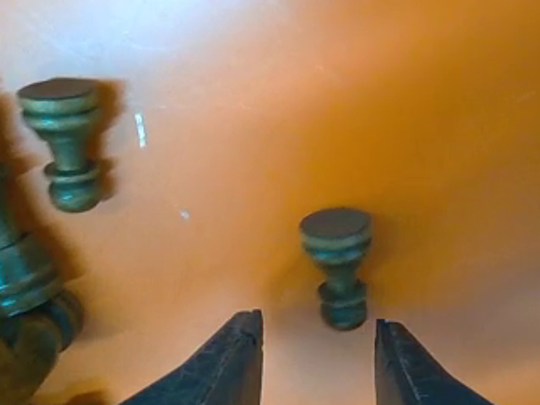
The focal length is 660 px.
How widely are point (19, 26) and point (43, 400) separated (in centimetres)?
9.4

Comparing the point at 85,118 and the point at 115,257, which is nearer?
the point at 85,118

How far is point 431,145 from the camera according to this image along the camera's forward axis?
14.4 cm

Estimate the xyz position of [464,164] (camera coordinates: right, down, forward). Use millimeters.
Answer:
(43, -8, 144)

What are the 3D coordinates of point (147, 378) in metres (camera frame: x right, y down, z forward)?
(-0.031, 0.046, 0.171)

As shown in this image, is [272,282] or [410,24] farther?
[272,282]

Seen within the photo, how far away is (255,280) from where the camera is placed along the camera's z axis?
0.159 metres

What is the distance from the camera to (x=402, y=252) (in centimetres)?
15.3

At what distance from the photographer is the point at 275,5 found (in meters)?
0.139

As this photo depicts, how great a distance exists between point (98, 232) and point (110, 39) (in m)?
0.044

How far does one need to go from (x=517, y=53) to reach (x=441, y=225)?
0.133ft

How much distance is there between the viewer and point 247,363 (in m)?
0.118

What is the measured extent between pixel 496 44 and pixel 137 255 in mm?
94

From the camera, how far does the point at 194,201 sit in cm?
15.4

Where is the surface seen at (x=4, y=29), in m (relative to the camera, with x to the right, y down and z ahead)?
(-0.056, -0.036, 0.147)

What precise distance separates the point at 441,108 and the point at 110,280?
88 mm

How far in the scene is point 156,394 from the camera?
96 millimetres

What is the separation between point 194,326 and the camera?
16.5 cm

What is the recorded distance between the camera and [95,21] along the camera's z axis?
144 millimetres

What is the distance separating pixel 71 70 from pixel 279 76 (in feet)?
0.147

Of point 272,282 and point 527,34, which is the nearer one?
point 527,34
